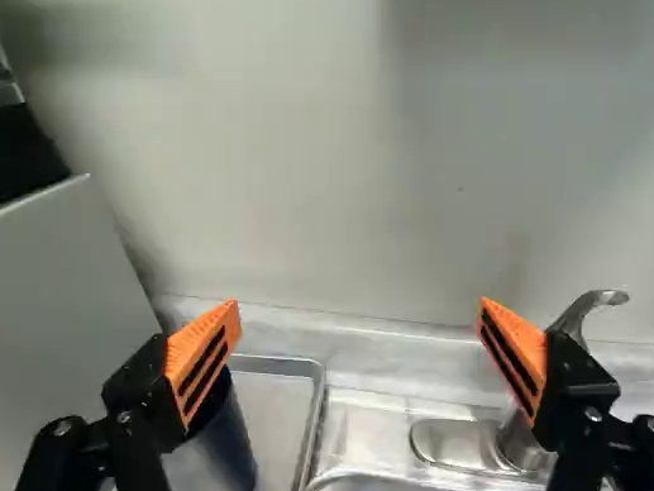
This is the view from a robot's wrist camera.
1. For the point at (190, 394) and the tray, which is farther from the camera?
The tray.
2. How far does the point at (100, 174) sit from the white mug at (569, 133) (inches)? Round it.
I can't answer that: there isn't a white mug in the photo.
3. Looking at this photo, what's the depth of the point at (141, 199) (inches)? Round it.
About 17 inches.
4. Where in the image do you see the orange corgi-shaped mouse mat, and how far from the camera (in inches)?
I can't tell, because I don't see any orange corgi-shaped mouse mat.
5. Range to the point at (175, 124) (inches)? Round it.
About 14 inches.
